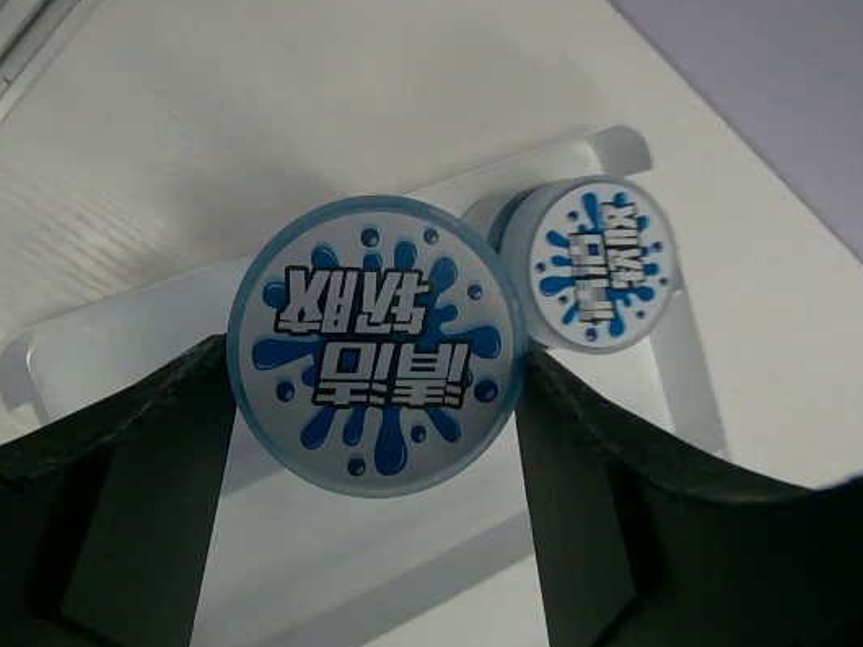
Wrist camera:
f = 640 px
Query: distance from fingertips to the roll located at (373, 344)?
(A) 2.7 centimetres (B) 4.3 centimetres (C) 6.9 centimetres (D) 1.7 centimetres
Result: (D)
